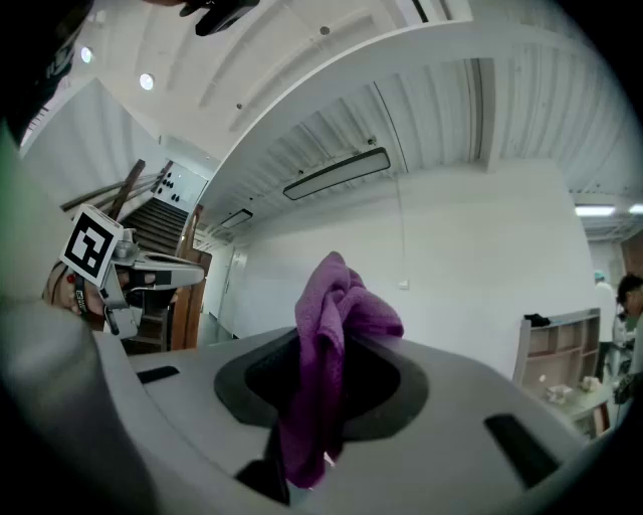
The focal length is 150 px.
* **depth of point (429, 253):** 1.11 metres
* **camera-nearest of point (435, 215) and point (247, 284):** Point (435, 215)
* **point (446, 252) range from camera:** 1.02 metres
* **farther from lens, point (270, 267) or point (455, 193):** Point (270, 267)
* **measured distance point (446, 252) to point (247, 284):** 3.17 metres
